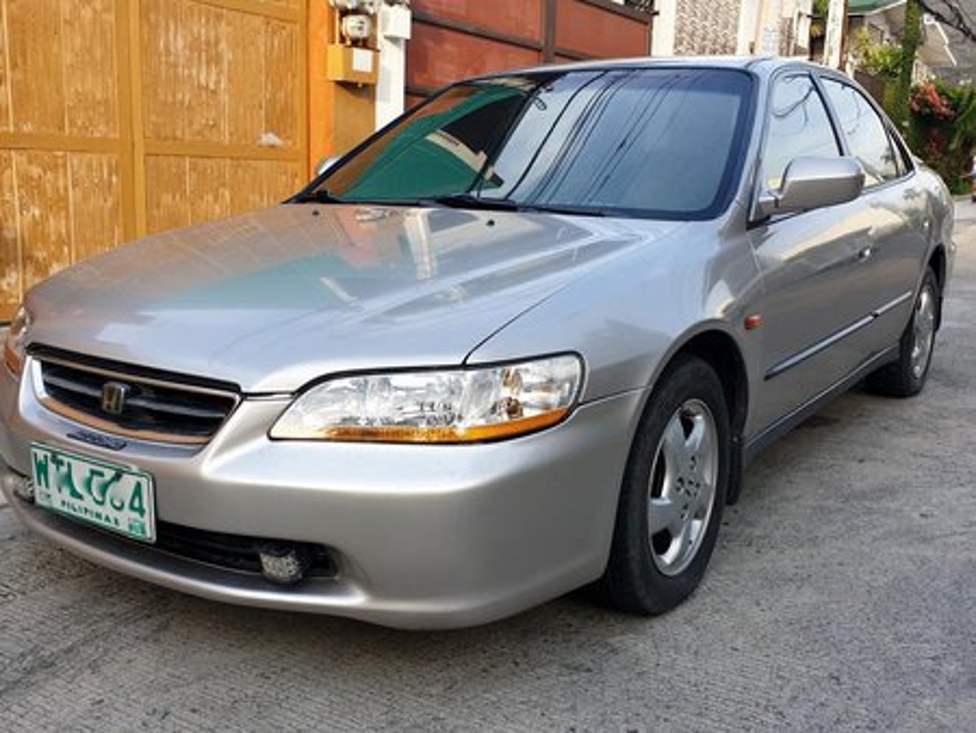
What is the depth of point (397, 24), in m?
7.980
